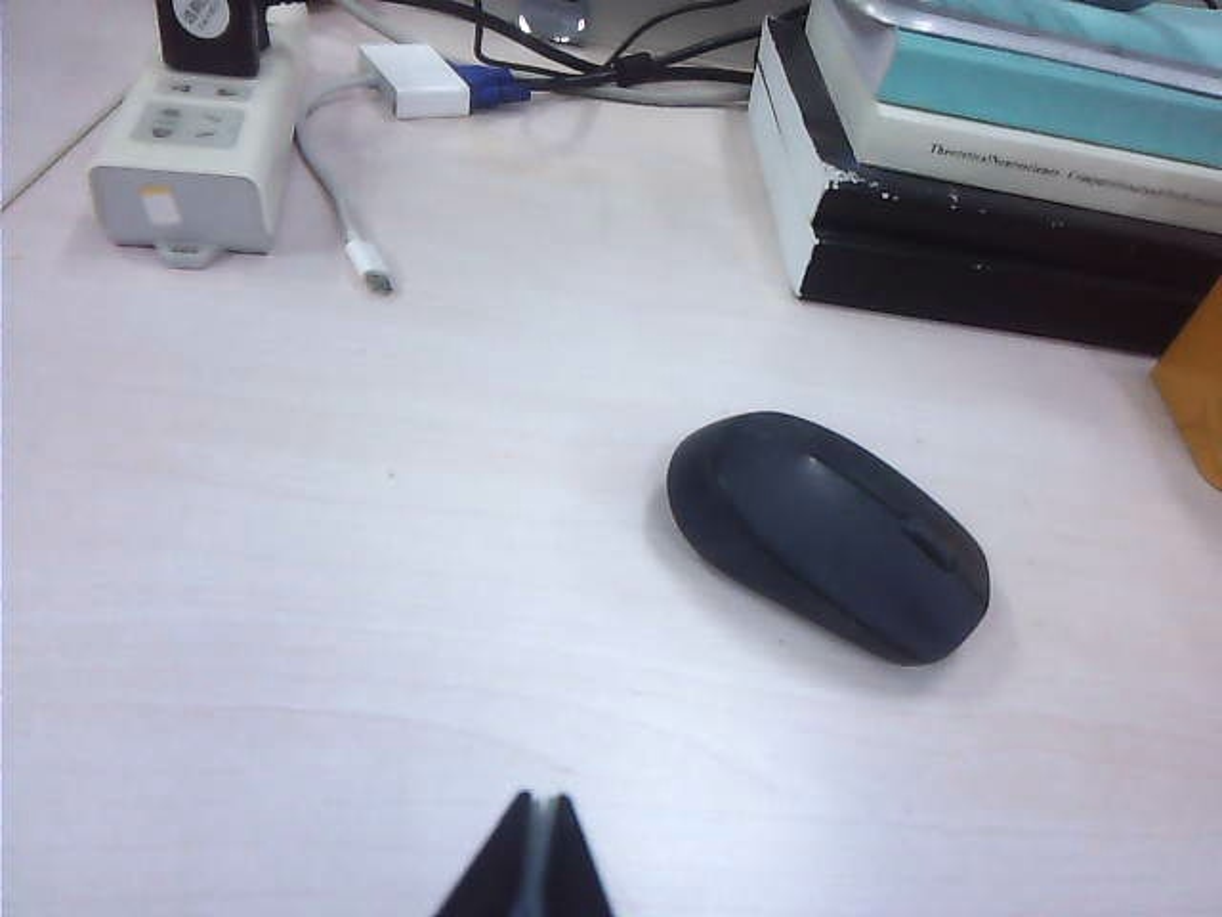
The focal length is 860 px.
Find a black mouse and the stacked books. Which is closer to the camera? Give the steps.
Black mouse: at (829, 537), depth ≈ 22.5 cm
Stacked books: at (993, 172), depth ≈ 36.1 cm
Depths: 22.5 < 36.1
Closer to the camera: black mouse
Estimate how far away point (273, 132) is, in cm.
32.7
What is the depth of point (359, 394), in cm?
27.2
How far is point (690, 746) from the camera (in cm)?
20.5
